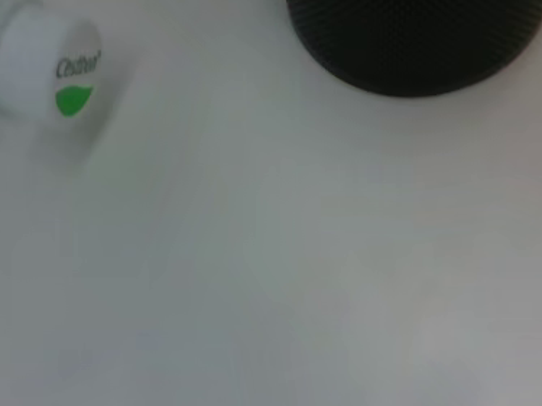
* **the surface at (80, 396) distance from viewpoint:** 10 inches
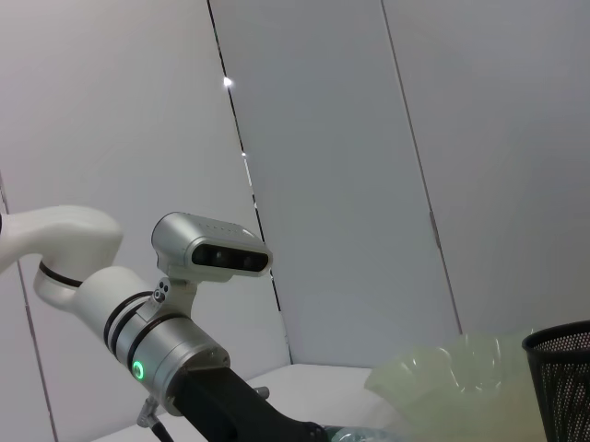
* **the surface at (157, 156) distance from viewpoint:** 37 inches
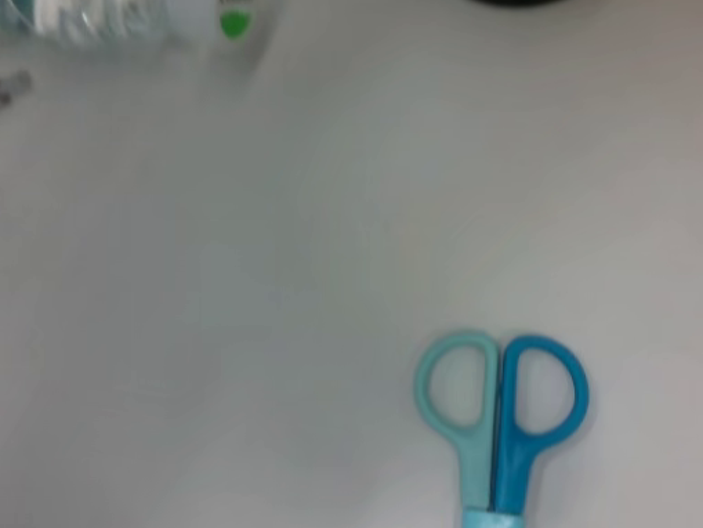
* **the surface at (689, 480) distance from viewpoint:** 10 inches
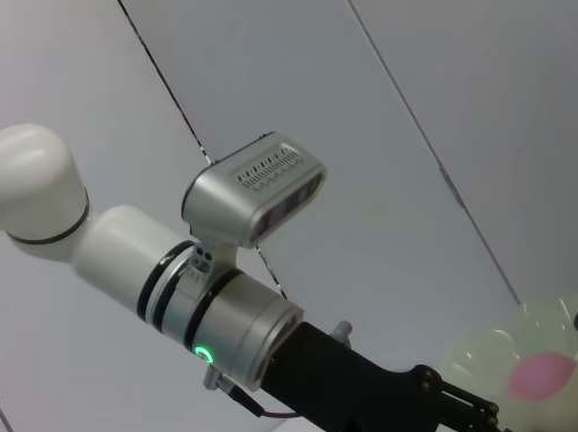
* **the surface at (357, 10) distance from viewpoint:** 27 inches
